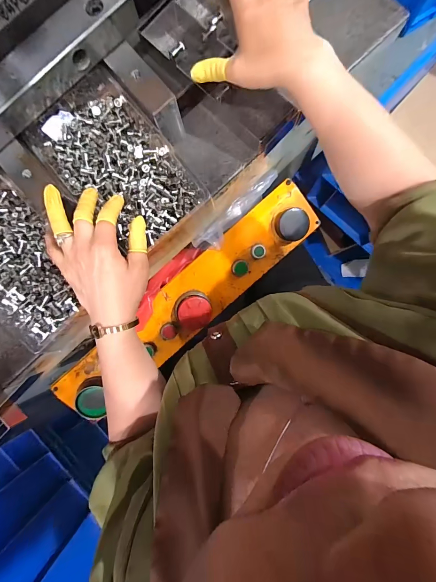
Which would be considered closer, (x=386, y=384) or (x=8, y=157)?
(x=386, y=384)

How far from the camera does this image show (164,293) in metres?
0.55

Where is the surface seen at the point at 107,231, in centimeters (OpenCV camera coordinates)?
(-11.7, -6.3, 30.4)

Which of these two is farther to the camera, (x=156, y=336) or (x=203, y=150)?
(x=156, y=336)

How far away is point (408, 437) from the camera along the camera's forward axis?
0.513ft

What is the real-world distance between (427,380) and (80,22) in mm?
445

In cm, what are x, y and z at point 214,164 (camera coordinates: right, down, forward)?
(-0.4, -17.3, 39.2)

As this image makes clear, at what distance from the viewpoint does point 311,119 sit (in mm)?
309

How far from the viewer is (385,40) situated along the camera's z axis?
1.332 ft

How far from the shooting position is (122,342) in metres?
0.33

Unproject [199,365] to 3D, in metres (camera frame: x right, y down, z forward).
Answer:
(-0.022, 0.086, 0.333)

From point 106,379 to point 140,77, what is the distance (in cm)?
35.7

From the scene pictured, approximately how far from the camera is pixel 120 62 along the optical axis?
324 mm

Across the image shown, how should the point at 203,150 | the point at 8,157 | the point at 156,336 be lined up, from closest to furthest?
the point at 8,157 < the point at 203,150 < the point at 156,336

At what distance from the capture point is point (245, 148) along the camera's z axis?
392 millimetres

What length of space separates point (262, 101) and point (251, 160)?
0.263 feet

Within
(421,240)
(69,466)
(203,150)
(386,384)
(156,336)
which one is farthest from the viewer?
(69,466)

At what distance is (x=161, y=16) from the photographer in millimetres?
383

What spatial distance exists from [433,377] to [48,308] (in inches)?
15.29

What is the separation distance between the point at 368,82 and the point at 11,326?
1724mm

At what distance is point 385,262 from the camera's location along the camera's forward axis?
29.3 centimetres

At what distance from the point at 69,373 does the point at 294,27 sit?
62.1 cm

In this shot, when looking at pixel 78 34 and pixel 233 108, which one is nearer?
pixel 78 34
